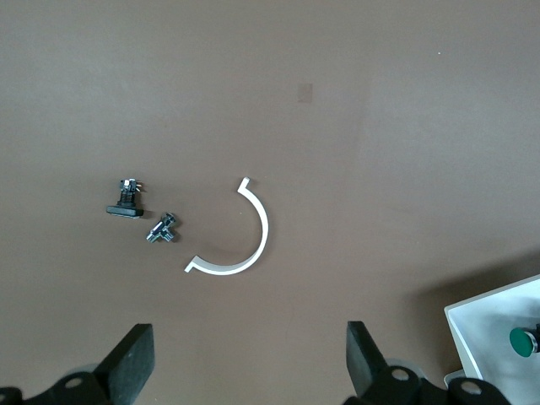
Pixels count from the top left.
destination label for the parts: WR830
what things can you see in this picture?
two small black fittings, a white curved strip, a white bin with a green-ended item, gripper fingers
Find the depth of the green cap @ (522, 341). I need it in m. Format: JSON
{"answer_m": 0.539}
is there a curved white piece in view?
yes, there's a white curved piece lying on the surface.
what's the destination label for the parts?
the destination label is WR830.
Please report the distance between the lens and the point at (278, 213). I need it in m. Format: JSON
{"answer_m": 0.559}
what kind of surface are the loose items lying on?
a plain brownish-grey flat surface
